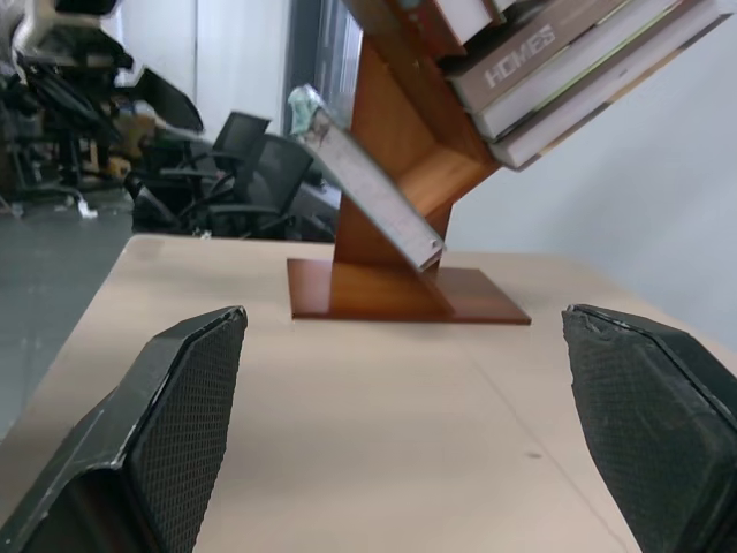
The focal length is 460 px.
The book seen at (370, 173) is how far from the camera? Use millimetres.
384 millimetres.
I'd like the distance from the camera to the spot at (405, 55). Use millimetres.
467 millimetres.
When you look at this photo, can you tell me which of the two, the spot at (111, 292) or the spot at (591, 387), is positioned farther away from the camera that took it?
The spot at (111, 292).
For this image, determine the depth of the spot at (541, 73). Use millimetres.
413 millimetres.
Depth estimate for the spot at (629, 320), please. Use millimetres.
82 millimetres.
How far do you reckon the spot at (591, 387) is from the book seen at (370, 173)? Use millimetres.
317 millimetres.
